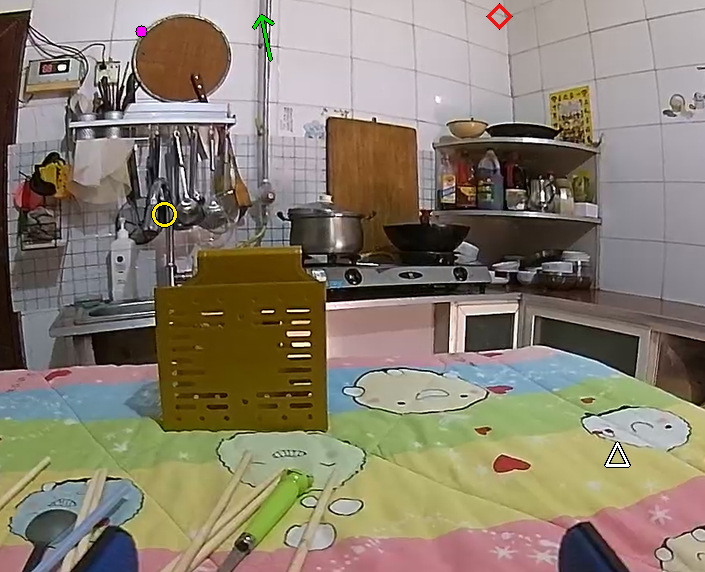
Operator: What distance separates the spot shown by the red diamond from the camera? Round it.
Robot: Its depth is about 2.4 meters.
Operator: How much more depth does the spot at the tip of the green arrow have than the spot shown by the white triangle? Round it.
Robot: The spot at the tip of the green arrow is 1.5 meters farther back.
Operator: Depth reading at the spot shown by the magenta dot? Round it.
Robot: 1.6 meters or so.
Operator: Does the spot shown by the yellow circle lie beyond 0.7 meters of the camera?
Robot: yes
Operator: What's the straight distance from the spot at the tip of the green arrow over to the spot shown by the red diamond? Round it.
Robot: Straight line: 1.4 meters.
